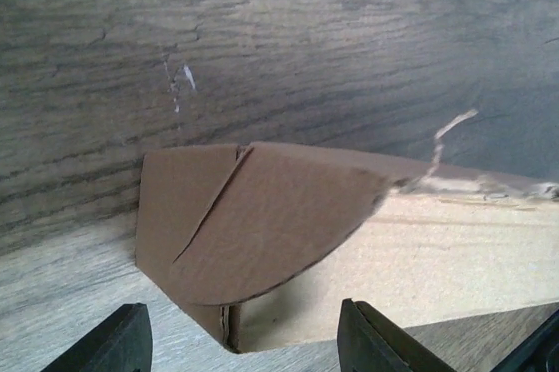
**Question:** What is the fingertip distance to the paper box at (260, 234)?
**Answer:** around 29 mm

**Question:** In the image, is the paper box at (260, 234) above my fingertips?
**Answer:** yes

